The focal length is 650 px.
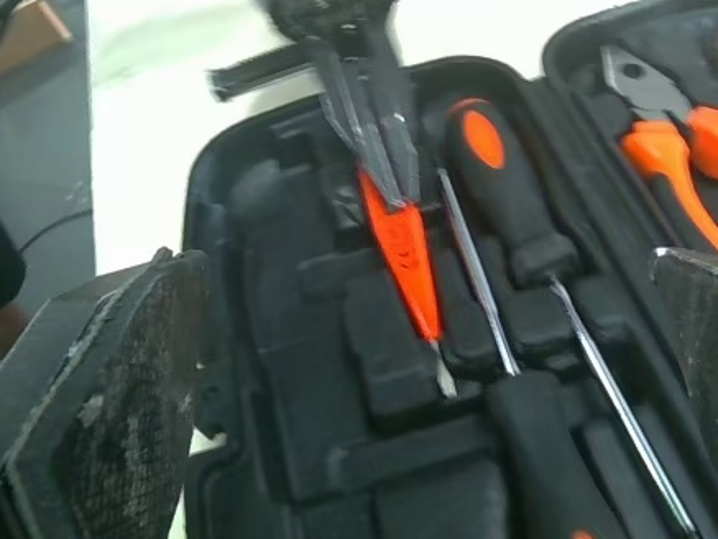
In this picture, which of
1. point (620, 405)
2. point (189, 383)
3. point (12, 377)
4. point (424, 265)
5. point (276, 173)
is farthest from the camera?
point (276, 173)

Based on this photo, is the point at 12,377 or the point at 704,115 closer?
the point at 12,377

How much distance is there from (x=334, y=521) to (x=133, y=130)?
24.4 cm

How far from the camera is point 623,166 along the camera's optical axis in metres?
0.220

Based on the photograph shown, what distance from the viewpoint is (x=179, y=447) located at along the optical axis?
0.086 meters

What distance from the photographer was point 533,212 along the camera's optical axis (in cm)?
22.4

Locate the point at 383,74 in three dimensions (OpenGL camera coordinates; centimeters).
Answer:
(0.9, 7.4, -23.9)

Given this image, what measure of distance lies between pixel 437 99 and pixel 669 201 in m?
0.108

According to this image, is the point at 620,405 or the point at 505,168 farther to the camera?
the point at 505,168

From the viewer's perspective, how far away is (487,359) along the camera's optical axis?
203mm

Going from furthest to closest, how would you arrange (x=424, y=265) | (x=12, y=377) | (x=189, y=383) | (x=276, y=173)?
1. (x=276, y=173)
2. (x=424, y=265)
3. (x=189, y=383)
4. (x=12, y=377)

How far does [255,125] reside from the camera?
0.269 meters

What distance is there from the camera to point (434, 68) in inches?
10.59

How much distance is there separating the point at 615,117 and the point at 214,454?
0.187m

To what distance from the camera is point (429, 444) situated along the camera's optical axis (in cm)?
20.0

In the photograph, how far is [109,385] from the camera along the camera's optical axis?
65 mm

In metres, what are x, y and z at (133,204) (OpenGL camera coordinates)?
(-0.109, 0.032, -0.312)

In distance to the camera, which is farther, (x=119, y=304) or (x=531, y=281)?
(x=531, y=281)

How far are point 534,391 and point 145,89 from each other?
0.942ft

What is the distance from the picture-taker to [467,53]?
33.0cm

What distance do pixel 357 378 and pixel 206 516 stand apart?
0.062 metres

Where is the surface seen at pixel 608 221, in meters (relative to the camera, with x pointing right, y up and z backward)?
(0.085, 0.016, -0.214)

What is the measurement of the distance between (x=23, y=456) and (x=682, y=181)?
0.718ft
